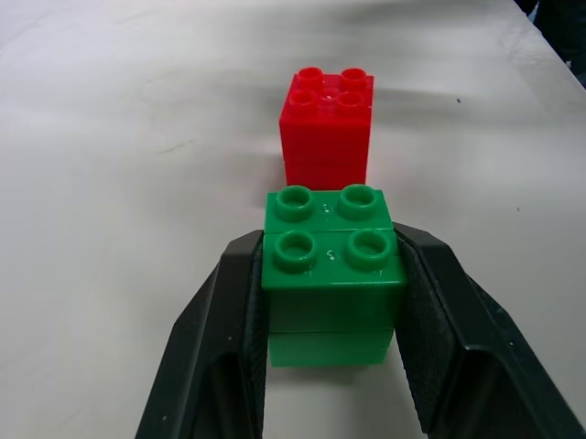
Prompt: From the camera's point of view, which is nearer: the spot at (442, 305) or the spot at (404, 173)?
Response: spot at (442, 305)

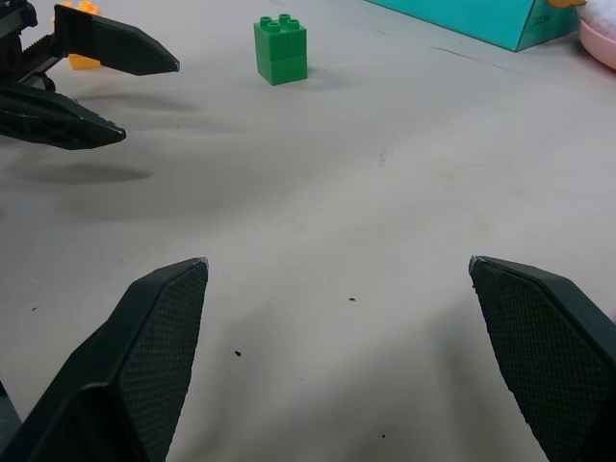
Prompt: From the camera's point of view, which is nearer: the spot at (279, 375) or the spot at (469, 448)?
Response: spot at (469, 448)

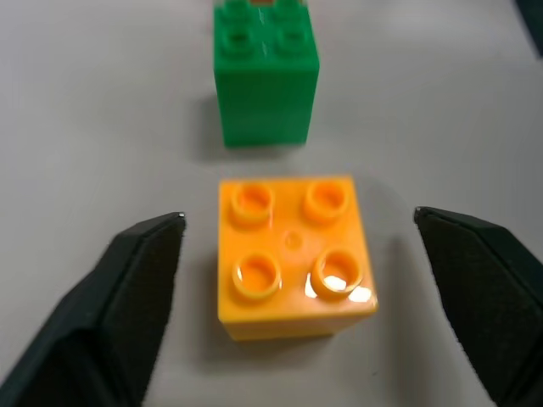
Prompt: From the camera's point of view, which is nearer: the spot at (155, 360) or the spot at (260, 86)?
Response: spot at (155, 360)

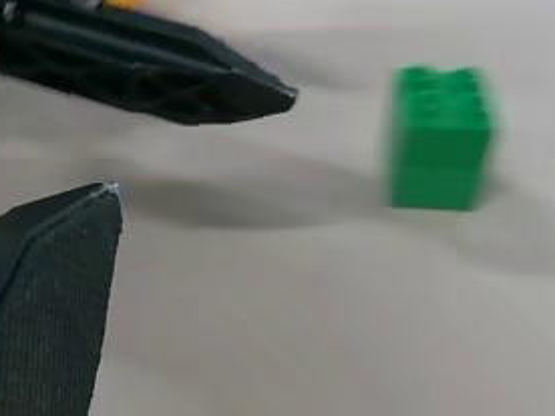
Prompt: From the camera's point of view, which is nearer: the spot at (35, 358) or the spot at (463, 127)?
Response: spot at (35, 358)

